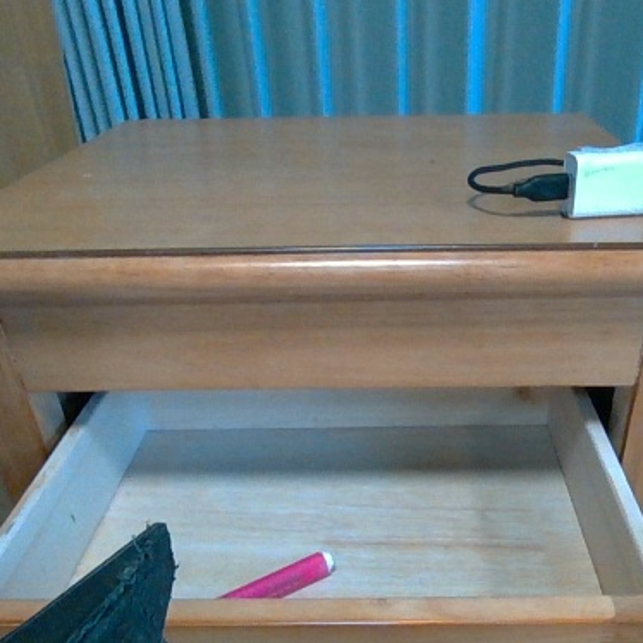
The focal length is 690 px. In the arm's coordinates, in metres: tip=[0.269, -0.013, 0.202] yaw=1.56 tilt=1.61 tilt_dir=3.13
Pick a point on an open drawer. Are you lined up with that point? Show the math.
Open drawer: at (404, 614)
Going straight down, the gripper lands: below the picture
Offset right in the picture ~ -0.005 m
Offset up in the picture ~ 0.124 m
Picture right, in the arm's axes = (cos(yaw), sin(yaw)) = (cos(1.56), sin(1.56)) = (0.011, 1.000)
Picture up, in the arm's axes = (-sin(yaw), cos(yaw)) = (-1.000, 0.011)
Move = offset right * picture right + offset up * picture up = -0.005 * (0.011, 1.000) + 0.124 * (-1.000, 0.011) = (-0.124, -0.004) m
New position = tip + move = (0.269, -0.013) + (-0.124, -0.004) = (0.145, -0.017) m
Distance to move = sqrt((-0.124)**2 + (-0.004)**2) = 0.124 m
Lined up (within 0.02 m)? 0.124 >= 0.02, so no
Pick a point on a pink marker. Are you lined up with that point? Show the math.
Pink marker: at (279, 575)
Going straight down, the gripper lands: below the picture
Offset right in the picture ~ -0.082 m
Offset up in the picture ~ 0.239 m
Picture right, in the arm's axes = (cos(yaw), sin(yaw)) = (cos(1.56), sin(1.56)) = (0.011, 1.000)
Picture up, in the arm's axes = (-sin(yaw), cos(yaw)) = (-1.000, 0.011)
Move = offset right * picture right + offset up * picture up = -0.082 * (0.011, 1.000) + 0.239 * (-1.000, 0.011) = (-0.240, -0.079) m
New position = tip + move = (0.269, -0.013) + (-0.240, -0.079) = (0.029, -0.092) m
Distance to move = sqrt((-0.240)**2 + (-0.079)**2) = 0.253 m
Lined up (within 0.02 m)? 0.253 >= 0.02, so no
